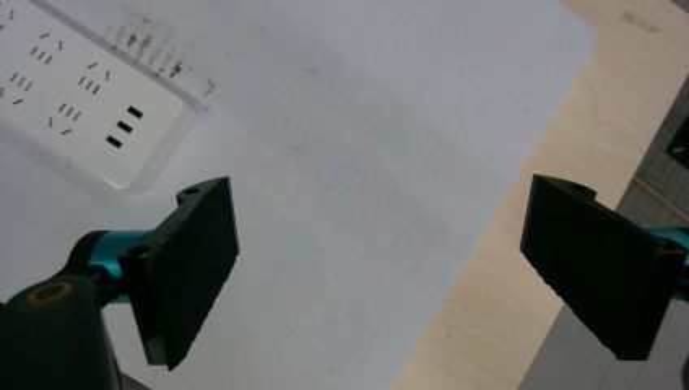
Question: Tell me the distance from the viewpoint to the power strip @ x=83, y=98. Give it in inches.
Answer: Estimated at 10.8in.

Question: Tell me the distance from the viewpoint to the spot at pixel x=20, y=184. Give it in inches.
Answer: Estimated at 11.5in.

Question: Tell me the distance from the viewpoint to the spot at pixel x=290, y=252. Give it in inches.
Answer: Estimated at 12.3in.

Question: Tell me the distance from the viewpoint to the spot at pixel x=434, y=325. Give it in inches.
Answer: Estimated at 13.2in.

